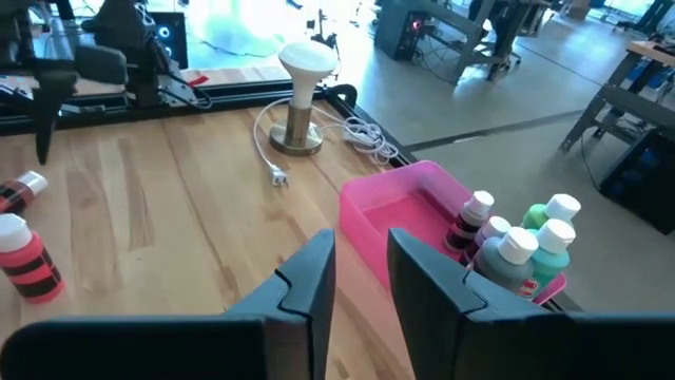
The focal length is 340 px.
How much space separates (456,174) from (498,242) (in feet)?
6.415

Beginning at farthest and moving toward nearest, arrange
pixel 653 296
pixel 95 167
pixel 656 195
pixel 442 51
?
pixel 442 51, pixel 656 195, pixel 653 296, pixel 95 167

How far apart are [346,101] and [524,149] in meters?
2.308

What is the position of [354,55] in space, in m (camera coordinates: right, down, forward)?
(0.194, -1.315, 3.441)

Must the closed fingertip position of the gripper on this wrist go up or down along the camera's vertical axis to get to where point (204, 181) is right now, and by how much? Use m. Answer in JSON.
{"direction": "up", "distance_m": 0.027}

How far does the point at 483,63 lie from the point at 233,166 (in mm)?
3834

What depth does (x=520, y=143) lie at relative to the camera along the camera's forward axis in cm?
265.9

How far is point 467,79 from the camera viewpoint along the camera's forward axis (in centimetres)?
347.2

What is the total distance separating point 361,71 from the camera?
317.3cm

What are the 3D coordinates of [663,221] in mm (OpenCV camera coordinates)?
(2011, 213, 2080)

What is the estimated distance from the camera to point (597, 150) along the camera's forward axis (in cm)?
276.6

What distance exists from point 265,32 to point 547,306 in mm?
3464

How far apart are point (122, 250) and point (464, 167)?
7.109 ft

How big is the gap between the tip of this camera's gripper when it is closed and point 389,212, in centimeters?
43.7

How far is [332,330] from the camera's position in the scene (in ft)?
1.245

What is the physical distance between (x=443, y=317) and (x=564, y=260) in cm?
33.3

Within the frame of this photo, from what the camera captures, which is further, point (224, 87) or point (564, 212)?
point (224, 87)

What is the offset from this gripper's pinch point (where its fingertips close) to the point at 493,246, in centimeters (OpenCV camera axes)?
(13.9, 3.8, 21.6)

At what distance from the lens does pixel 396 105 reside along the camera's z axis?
9.095 feet

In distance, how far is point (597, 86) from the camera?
3964 millimetres

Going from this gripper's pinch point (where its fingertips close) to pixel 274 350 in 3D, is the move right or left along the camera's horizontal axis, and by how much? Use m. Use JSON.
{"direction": "left", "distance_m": 0.017}

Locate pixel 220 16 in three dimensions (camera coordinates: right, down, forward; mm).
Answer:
(-1165, -1728, 3466)

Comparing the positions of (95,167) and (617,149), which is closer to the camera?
(95,167)

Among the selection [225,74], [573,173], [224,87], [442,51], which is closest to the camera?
[224,87]

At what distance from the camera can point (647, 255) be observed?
1917mm

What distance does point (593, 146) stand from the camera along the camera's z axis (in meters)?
2.822

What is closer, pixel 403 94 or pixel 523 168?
pixel 523 168
